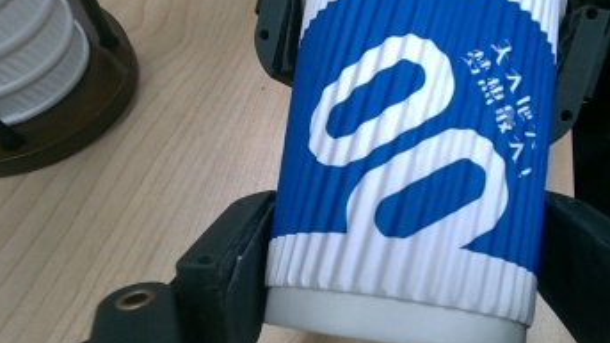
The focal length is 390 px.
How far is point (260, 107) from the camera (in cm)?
19.8
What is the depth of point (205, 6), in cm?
22.5
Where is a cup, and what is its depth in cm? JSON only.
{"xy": [413, 159], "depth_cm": 6.6}
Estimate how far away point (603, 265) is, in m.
0.071
